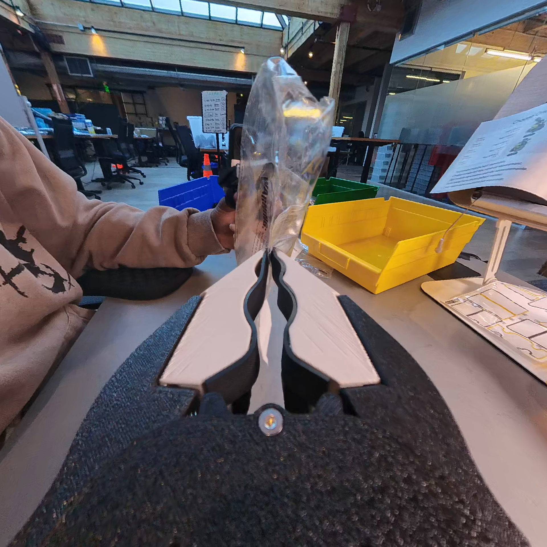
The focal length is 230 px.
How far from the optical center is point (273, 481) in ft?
0.141

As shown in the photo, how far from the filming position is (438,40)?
393.1cm

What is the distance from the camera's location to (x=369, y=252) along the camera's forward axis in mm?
533

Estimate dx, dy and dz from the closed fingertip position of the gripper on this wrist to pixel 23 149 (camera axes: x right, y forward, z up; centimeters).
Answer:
(-32.4, 14.5, 14.6)

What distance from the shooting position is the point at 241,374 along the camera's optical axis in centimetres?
6.9

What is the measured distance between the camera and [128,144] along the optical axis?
418.2 cm

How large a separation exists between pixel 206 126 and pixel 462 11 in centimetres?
467.1

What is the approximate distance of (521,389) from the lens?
248 millimetres

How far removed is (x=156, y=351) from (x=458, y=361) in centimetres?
34.1

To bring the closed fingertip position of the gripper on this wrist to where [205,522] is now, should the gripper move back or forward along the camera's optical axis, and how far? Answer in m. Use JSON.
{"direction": "back", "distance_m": 0.114}

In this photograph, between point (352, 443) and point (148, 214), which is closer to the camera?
point (352, 443)

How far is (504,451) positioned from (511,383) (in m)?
0.093

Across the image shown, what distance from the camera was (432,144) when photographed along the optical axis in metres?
4.332

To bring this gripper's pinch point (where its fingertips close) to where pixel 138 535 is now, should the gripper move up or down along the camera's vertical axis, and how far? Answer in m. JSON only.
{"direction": "down", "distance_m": 0.057}

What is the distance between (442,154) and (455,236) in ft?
17.087

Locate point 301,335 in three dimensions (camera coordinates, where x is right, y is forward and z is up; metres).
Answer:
(0.010, 0.078, -0.021)

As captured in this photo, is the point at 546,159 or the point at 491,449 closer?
the point at 491,449

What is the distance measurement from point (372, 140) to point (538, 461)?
357.0 centimetres

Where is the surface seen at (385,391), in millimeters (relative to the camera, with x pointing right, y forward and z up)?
(30, 62, -32)

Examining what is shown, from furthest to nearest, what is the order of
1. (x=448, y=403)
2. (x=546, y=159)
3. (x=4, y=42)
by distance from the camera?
1. (x=4, y=42)
2. (x=546, y=159)
3. (x=448, y=403)

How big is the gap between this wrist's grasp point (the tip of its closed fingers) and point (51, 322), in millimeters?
287

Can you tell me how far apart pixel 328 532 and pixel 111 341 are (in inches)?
12.77

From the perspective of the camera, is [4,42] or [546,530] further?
[4,42]

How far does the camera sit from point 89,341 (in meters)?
0.281

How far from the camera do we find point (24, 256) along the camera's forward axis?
276mm

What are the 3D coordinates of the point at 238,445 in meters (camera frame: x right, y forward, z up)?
(-0.007, 0.048, -0.036)

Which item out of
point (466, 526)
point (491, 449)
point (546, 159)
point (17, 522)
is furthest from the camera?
point (546, 159)
